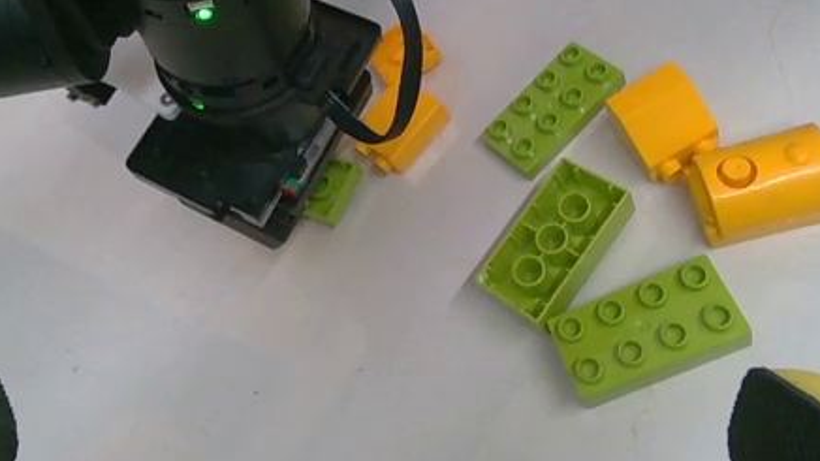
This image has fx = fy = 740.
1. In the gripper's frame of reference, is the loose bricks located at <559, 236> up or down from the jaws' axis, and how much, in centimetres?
9.5 cm down
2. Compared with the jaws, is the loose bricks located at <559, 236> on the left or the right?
Right
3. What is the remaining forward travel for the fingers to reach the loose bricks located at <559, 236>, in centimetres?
18.4 cm
